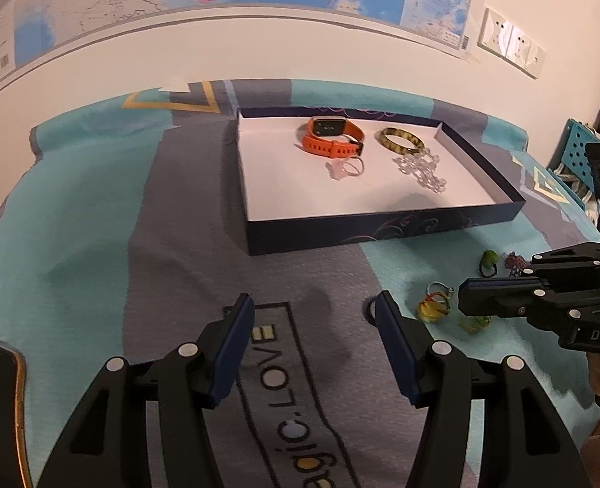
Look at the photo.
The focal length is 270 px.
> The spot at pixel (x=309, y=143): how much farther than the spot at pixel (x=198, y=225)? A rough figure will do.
69 mm.
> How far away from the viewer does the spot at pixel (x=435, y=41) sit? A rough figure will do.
299 mm.
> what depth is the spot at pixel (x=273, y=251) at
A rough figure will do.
176 mm.
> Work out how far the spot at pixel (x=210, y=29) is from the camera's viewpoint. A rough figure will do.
246 mm.
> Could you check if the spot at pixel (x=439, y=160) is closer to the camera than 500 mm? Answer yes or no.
Yes.
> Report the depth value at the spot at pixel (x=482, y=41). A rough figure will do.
290 mm.
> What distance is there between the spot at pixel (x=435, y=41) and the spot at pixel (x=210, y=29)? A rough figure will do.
353 mm.
